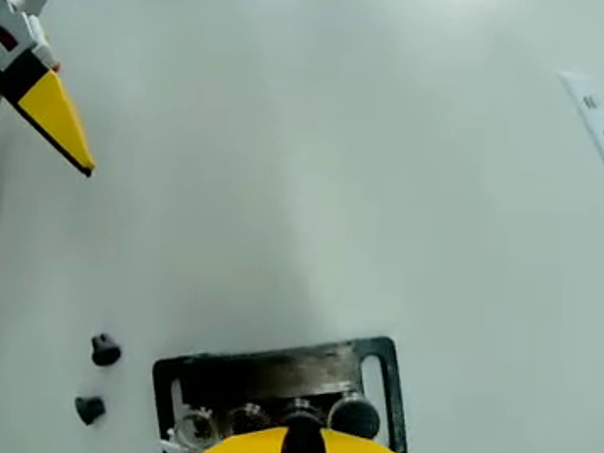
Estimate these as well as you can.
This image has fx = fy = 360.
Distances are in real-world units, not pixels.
distance from point (256, 389) to point (344, 327): 0.07 meters.
viewer distance to point (488, 166): 0.23 meters.
camera-to-point (256, 389) distance: 0.14 meters.
depth of point (344, 327): 0.20 meters.
further back: point (185, 85) or point (264, 340): Point (185, 85).
estimated depth of point (337, 257): 0.21 meters.
viewer distance to point (493, 426): 0.17 meters.
